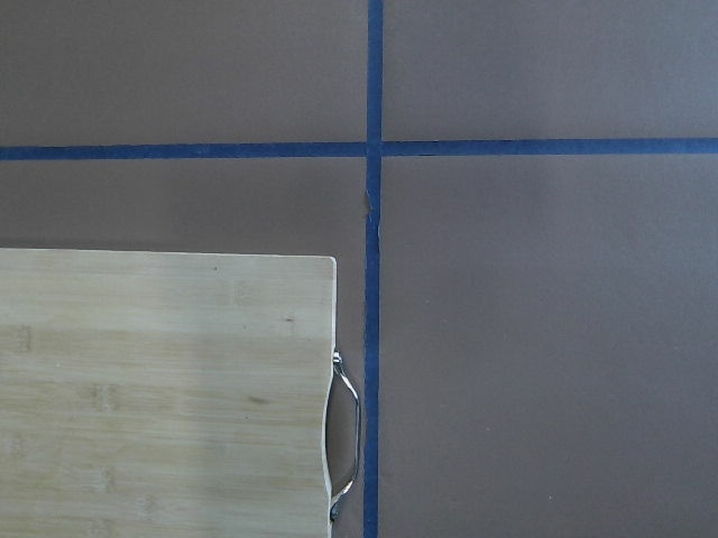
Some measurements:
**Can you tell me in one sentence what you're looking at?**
I see a pale wooden board with a metal handle lying on a grey-brown surface marked with crossing strips of blue tape.

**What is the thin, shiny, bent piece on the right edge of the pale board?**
A handle

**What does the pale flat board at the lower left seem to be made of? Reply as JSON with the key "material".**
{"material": "wood or bamboo"}

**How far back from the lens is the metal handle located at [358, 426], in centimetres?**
36.0 centimetres

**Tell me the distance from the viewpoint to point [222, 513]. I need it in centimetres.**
35.6 centimetres

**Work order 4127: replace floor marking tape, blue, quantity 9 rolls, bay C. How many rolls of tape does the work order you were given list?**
9 rolls

